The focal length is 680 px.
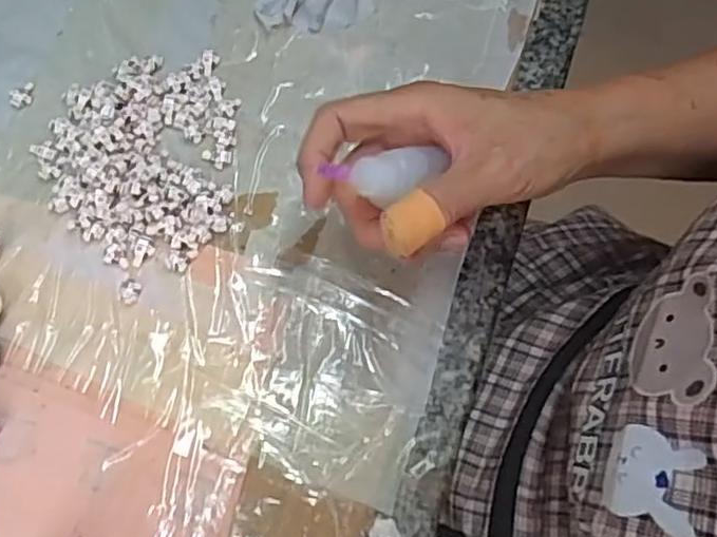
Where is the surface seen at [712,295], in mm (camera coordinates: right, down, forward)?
(128, 8, 271)

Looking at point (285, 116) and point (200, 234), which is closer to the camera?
point (200, 234)

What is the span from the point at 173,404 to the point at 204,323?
0.130ft

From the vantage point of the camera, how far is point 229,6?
40.3 cm

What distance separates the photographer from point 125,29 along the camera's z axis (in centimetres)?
39.3

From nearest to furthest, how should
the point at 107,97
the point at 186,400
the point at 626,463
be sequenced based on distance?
1. the point at 626,463
2. the point at 186,400
3. the point at 107,97

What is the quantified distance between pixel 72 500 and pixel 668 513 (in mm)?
231

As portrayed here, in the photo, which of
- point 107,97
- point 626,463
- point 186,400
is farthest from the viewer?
point 107,97

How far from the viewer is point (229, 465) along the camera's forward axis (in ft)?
1.024

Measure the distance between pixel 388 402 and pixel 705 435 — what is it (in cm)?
13.0

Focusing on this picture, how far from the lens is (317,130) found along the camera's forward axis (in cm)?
29.1

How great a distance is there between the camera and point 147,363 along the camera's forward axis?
321 millimetres

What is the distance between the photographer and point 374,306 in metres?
0.347

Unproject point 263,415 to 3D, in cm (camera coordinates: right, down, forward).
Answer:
(-4.5, 6.6, 32.1)

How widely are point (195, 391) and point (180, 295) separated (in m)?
0.047

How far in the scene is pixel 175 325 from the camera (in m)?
0.330

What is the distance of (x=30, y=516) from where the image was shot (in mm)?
295

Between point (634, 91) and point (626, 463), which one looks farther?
point (634, 91)

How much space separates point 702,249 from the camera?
29.1 cm

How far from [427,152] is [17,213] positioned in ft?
0.714

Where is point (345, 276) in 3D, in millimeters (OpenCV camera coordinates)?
(-8, 3, 350)

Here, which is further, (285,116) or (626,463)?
(285,116)

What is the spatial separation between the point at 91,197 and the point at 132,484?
0.139 meters
